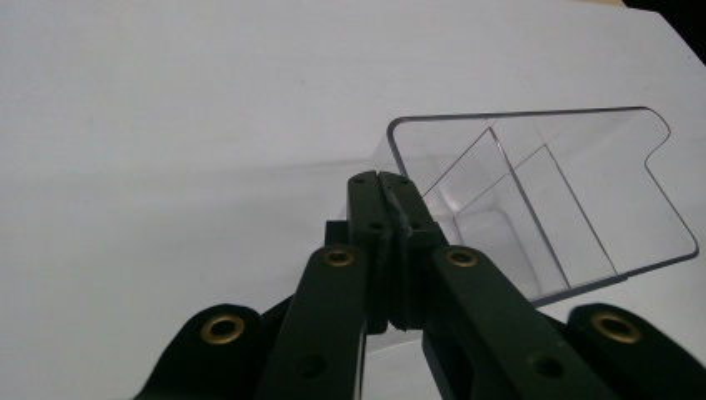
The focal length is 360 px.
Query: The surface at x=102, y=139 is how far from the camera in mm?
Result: 187
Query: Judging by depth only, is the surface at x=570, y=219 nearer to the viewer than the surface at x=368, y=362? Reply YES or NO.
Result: NO.
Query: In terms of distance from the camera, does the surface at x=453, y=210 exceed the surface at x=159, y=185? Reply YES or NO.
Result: YES.
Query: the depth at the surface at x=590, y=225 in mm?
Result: 252
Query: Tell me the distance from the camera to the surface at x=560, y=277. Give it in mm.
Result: 228
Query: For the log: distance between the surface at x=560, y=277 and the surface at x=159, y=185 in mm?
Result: 241
